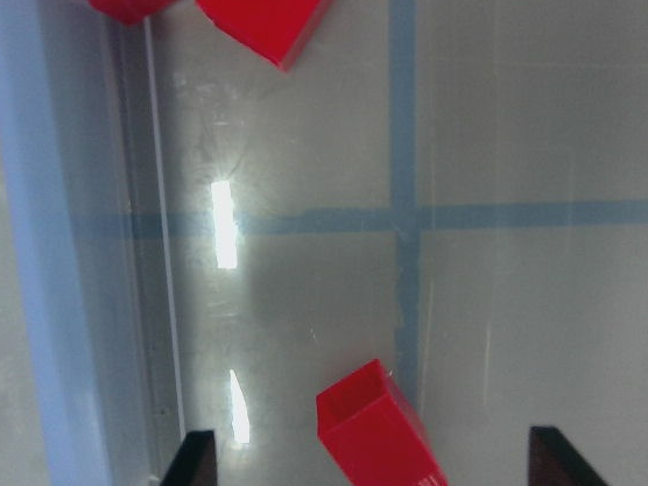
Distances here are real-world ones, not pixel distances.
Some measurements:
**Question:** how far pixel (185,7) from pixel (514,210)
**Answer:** ~15.0 cm

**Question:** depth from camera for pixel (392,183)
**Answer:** ~21.8 cm

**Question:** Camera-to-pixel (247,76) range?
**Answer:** ~20.8 cm

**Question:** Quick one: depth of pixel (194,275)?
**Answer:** ~22.4 cm

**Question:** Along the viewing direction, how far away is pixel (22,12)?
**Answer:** ~15.2 cm

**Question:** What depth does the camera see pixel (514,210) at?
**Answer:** ~22.2 cm

